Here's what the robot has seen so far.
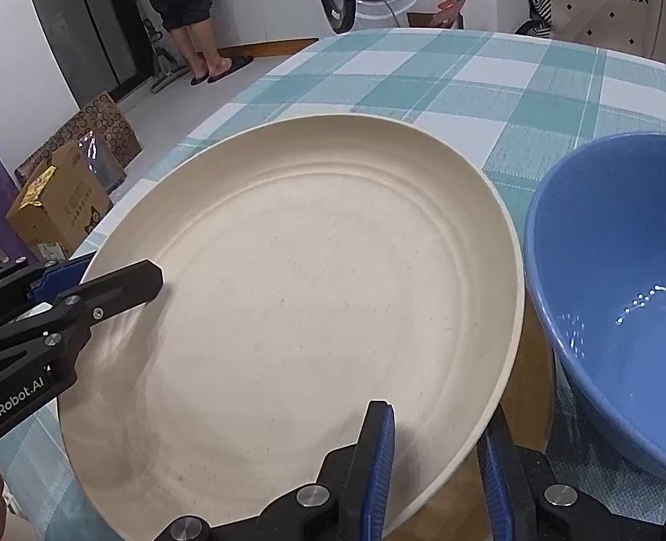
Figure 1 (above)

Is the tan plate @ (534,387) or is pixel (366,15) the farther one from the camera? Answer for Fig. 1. pixel (366,15)
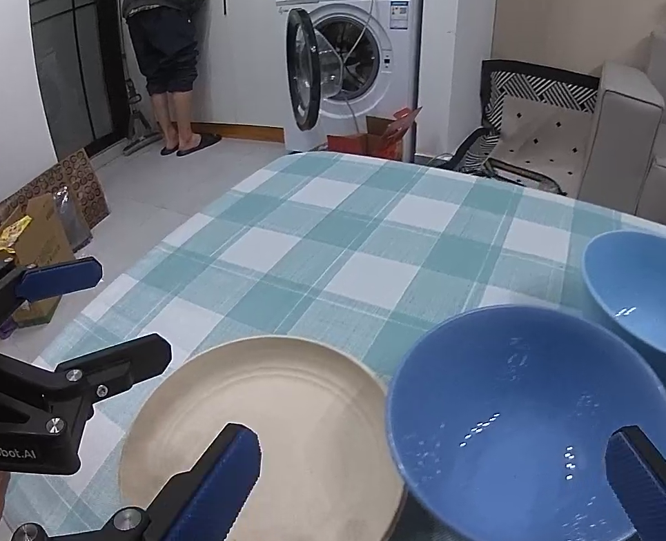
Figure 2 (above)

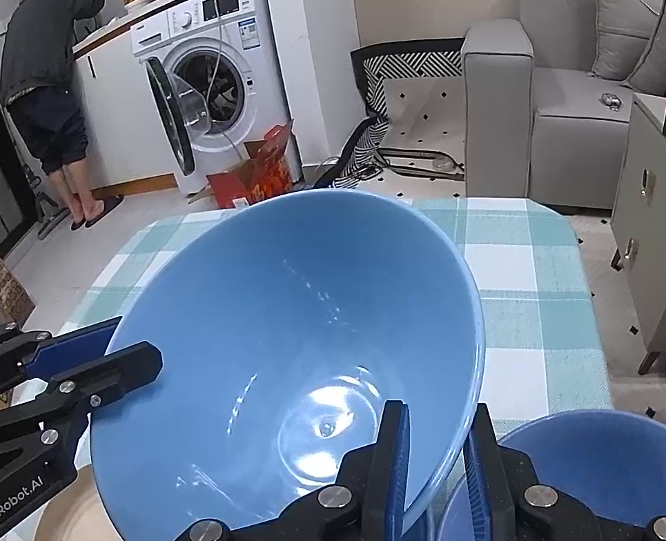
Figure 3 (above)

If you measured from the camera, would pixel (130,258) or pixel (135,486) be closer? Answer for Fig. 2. pixel (135,486)
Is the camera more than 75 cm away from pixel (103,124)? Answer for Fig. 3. yep
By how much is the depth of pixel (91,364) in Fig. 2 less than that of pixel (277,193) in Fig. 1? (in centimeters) 5.9 cm
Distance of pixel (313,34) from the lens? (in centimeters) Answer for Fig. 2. 121.6 cm
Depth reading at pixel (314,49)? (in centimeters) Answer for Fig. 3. 134.3 cm
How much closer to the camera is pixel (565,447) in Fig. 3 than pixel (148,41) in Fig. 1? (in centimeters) 190.2 cm
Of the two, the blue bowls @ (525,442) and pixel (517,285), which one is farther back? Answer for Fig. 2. pixel (517,285)
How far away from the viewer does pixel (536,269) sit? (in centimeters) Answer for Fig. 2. 42.0 cm
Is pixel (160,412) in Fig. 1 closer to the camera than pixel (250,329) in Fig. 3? yep
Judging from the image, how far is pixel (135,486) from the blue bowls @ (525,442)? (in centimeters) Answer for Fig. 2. 27.3 cm
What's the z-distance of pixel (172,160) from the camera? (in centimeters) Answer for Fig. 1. 42.6 cm
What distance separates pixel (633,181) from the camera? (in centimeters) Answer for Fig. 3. 73.2 cm
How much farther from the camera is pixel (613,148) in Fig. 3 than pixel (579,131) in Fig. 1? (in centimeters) 63.5 cm
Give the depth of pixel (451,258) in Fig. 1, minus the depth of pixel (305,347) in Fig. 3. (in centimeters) -6.1 cm
